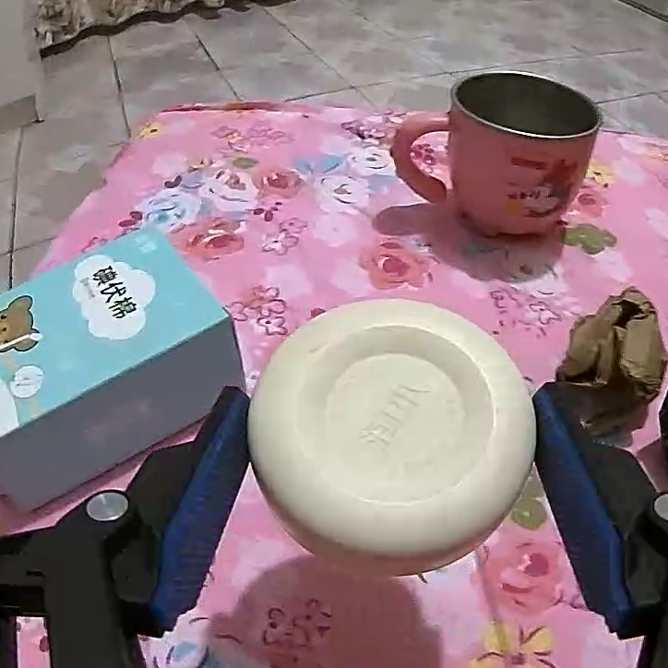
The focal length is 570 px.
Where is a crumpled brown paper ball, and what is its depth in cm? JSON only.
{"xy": [615, 357], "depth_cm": 20.6}
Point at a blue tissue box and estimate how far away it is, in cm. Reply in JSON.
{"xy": [94, 352], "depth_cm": 17.6}
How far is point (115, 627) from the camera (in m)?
0.050
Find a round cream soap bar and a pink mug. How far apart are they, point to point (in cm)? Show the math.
Round cream soap bar: pixel (394, 435), depth ~ 10.3 cm
Pink mug: pixel (518, 159), depth ~ 26.0 cm
Offset in the image plane ~ 9.9 cm
Depth offset = 26.0 - 10.3 = 15.7 cm
Total distance = sqrt(offset in the image plane**2 + depth offset**2) = sqrt(9.9**2 + 15.7**2) = 18.6 cm
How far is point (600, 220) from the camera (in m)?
0.318
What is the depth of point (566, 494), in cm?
9.0
